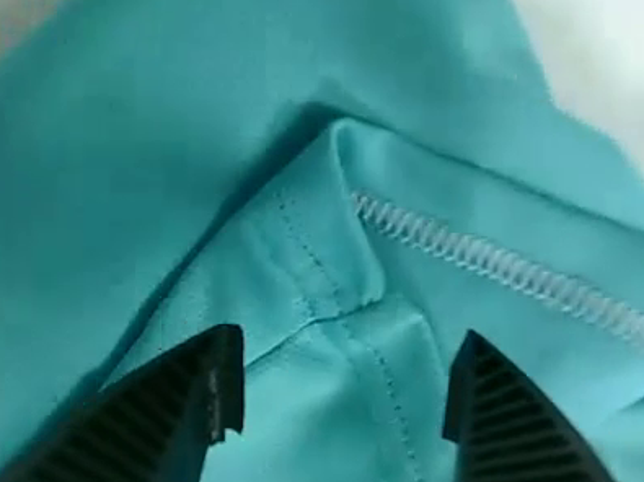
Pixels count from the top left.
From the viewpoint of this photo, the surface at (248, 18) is 14.6 cm away.
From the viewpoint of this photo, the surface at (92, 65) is 14.2 cm away.
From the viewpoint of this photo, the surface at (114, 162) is 14.4 cm away.
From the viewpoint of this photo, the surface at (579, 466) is 9.5 cm away.
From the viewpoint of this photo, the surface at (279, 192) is 14.5 cm away.
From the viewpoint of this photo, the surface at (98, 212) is 14.5 cm away.
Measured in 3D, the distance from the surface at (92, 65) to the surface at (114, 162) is 1.9 cm.
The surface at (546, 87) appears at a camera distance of 15.7 cm.
